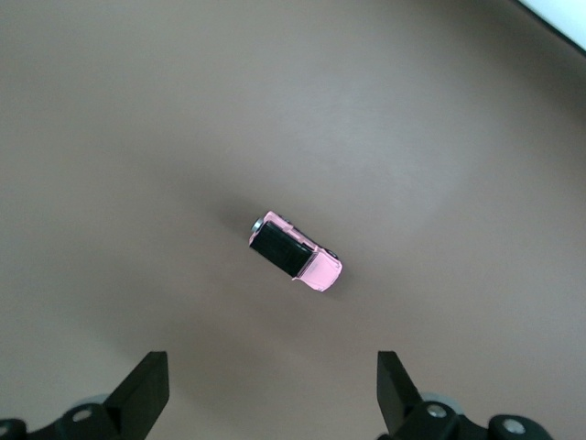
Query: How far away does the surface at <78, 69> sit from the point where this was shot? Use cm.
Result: About 46.9 cm.
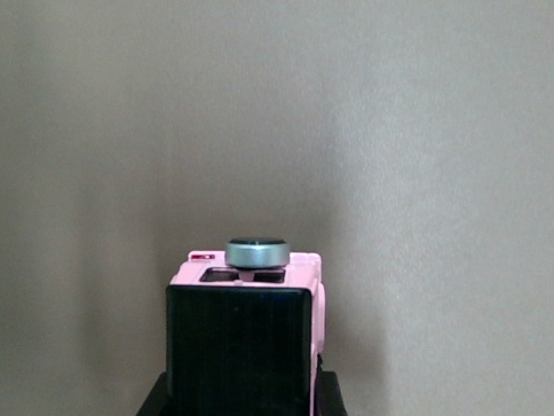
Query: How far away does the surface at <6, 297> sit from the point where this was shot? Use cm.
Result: About 17.9 cm.
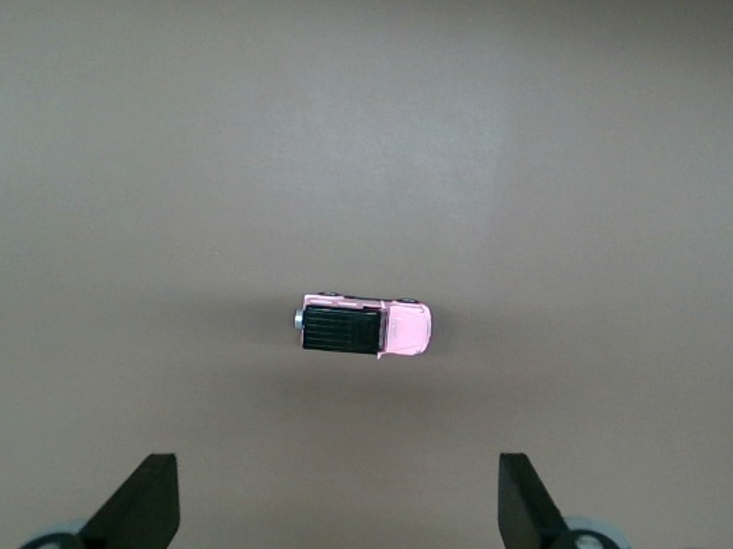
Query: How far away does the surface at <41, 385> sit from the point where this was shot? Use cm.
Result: About 56.8 cm.
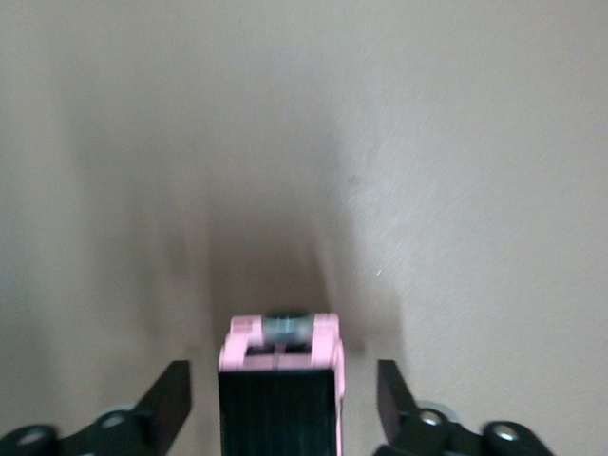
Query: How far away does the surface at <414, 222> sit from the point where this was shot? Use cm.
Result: About 17.6 cm.
